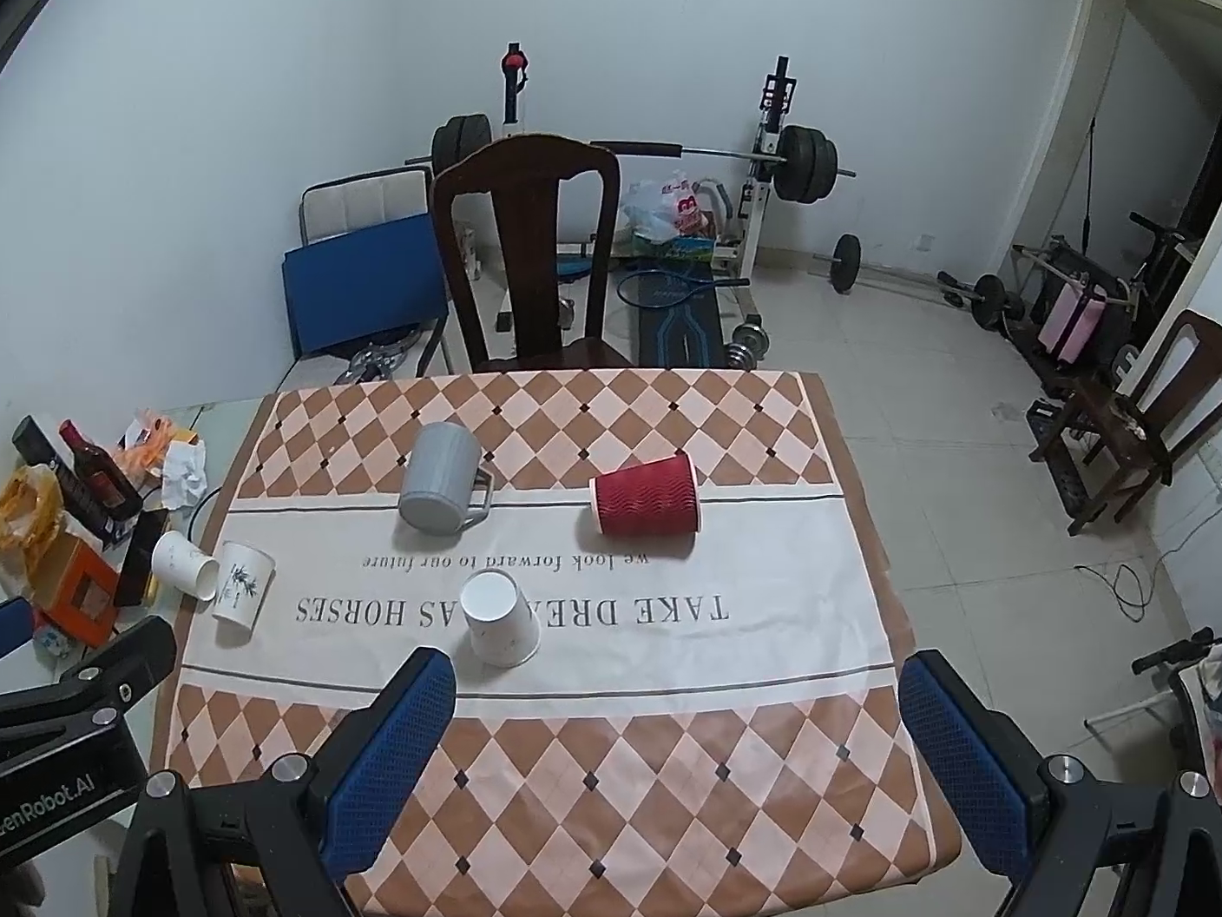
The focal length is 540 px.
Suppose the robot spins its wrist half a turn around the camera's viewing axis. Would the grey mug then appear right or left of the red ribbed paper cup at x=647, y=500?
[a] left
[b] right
b
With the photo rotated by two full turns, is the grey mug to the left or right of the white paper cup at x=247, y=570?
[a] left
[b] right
b
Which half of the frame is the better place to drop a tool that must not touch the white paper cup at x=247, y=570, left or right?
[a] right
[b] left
a
